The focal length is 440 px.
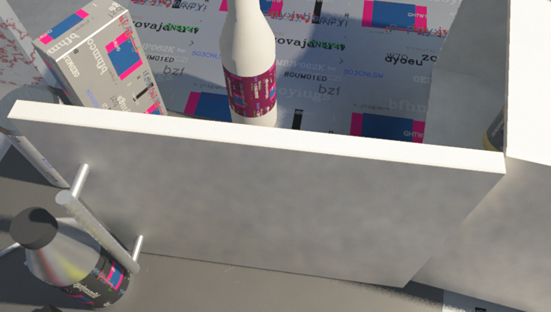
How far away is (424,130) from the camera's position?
574mm

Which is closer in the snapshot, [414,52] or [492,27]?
[492,27]

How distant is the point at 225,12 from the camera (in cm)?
69.5

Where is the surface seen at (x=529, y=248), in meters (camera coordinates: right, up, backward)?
(0.197, -0.072, -0.342)

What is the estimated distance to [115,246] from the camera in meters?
0.378

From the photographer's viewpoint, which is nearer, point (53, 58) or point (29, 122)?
point (29, 122)

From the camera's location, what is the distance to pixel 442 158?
0.841 feet

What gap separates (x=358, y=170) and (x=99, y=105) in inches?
12.97

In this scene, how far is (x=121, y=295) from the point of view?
17.99 inches

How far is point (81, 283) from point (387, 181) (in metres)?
0.278

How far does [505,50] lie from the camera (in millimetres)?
563

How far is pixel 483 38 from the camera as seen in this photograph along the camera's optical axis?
21.95 inches

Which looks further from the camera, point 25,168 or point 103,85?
point 25,168

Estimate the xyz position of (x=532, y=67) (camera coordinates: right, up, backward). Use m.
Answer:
(0.169, 0.058, -0.290)

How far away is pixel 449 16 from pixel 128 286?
0.592 metres

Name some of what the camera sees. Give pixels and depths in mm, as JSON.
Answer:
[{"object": "box", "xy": [101, 60], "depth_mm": 451}, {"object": "bottle", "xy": [71, 259], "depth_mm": 360}]

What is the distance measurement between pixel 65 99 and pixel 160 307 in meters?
0.325

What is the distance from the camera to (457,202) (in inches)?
11.39
